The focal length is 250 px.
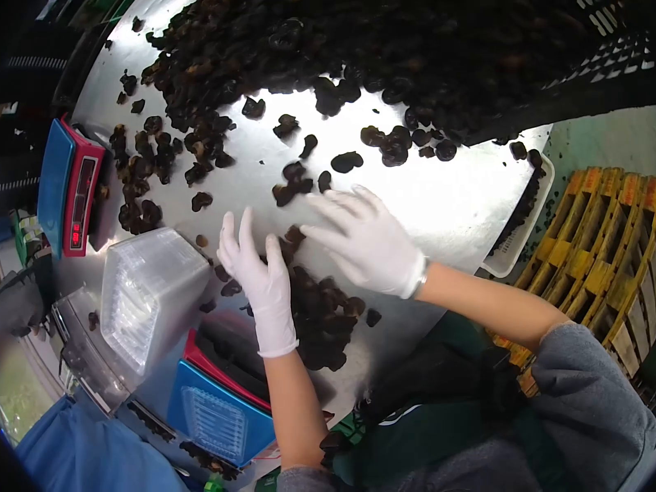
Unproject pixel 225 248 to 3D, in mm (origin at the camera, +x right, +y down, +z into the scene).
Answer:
(-140, 3, 324)

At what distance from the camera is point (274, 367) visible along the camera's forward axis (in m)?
0.30

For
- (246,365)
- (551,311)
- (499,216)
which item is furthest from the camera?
(246,365)

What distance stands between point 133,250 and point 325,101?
1.135 ft

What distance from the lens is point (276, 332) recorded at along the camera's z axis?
11.95 inches

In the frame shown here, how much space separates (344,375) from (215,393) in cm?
24.0

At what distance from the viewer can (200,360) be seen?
0.37m

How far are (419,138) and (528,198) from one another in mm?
852

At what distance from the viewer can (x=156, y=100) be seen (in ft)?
1.15

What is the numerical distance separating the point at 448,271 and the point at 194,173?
1.307 ft

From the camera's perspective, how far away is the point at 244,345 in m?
0.43

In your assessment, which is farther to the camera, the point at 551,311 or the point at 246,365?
the point at 246,365

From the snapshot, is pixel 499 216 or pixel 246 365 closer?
pixel 499 216

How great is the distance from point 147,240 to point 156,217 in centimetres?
10.9

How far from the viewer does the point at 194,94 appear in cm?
31.5

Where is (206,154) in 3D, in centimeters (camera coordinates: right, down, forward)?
(-19.5, -14.5, 35.0)

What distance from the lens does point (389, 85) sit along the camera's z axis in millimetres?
294

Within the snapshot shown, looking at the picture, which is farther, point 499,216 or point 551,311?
point 499,216

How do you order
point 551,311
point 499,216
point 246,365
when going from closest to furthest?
1. point 551,311
2. point 499,216
3. point 246,365

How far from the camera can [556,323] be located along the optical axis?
204 millimetres

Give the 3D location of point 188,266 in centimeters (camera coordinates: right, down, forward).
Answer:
(-21.9, 3.1, 35.2)

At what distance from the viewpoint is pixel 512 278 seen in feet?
3.89

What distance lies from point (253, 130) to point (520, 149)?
436 millimetres
